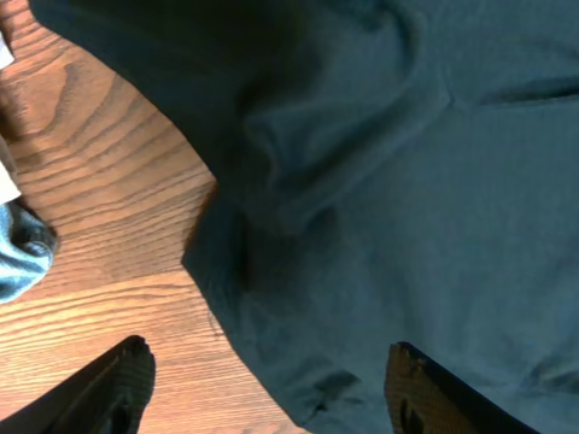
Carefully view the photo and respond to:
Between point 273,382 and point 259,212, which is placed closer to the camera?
point 259,212

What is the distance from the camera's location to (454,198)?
0.201m

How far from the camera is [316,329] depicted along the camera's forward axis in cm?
23.2

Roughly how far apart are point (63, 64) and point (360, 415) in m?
0.277

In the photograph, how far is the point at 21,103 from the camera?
0.595ft

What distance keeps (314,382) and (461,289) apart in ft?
0.358

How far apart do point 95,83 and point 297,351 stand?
0.185m

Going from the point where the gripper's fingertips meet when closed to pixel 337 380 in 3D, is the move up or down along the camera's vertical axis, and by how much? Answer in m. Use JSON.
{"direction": "down", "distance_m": 0.072}

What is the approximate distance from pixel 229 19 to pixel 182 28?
0.020 metres

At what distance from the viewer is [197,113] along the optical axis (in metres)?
0.181

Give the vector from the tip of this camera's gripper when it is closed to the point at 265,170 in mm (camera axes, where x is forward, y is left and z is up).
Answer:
(96, 6, 56)

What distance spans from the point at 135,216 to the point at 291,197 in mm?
88

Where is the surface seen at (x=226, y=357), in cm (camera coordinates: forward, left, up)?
(26.9, 4.4, -9.7)

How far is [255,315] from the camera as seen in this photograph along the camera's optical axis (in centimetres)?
23.1

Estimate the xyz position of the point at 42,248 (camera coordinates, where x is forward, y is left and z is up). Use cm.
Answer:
(20.3, 13.3, -1.7)

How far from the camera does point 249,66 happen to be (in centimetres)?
16.9

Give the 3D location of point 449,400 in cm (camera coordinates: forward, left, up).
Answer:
(6.7, -2.7, -3.1)

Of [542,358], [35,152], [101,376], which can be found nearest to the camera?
[101,376]

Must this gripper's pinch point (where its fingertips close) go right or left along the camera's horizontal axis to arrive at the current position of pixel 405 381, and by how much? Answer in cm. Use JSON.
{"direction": "right", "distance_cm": 3.1}

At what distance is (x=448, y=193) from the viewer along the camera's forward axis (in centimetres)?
20.0

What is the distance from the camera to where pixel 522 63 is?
0.169m

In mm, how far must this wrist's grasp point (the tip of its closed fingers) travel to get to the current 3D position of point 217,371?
203

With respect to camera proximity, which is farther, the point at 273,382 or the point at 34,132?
the point at 273,382

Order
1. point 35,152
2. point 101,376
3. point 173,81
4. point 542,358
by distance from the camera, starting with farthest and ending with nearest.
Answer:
point 542,358
point 35,152
point 173,81
point 101,376

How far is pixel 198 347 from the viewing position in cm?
26.5

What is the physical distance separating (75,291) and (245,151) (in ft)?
0.487
